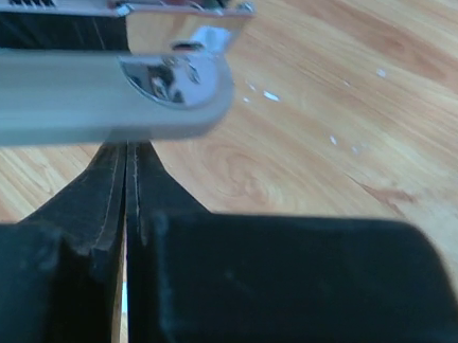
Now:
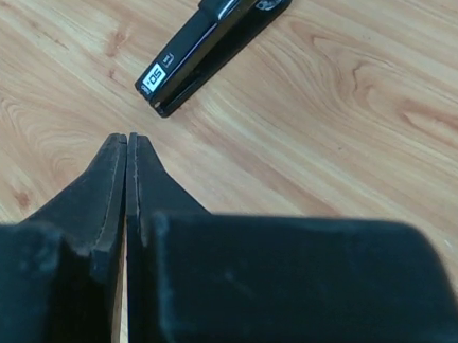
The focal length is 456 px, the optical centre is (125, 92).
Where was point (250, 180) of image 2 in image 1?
[280, 8]
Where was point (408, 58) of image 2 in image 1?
out of view
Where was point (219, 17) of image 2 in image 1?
out of view
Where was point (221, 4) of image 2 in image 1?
out of view
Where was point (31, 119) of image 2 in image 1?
out of view
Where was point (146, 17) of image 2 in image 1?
out of view
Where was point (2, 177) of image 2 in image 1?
out of view
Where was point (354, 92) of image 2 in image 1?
out of view
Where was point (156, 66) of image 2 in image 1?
out of view
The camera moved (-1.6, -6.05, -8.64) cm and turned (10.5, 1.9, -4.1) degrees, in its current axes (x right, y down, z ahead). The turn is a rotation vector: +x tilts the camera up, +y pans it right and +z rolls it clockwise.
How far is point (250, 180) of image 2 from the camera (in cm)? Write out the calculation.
Same point in image 1: (280, 8)
Lens distortion: small
Without the rotation = (280, 8) rotated by (-10.5, -1.9, 4.1) degrees = (264, 103)
Shift in y = 103 - 180 = -77 px
Pixels from centre = 103 - 92 = 11 px
Depth = (focal length * move down - pixels from centre * move ahead) / shift = (456 * (-6.05) - 11 * (-8.64)) / (-77) = (-2758.8 - (-95.04)) / (-77) = -2663.76 / (-77) = 34.6 cm
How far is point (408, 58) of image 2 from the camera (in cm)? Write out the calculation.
Same point in image 1: out of view, so can't triangulate
Depth ~ 32.6 cm
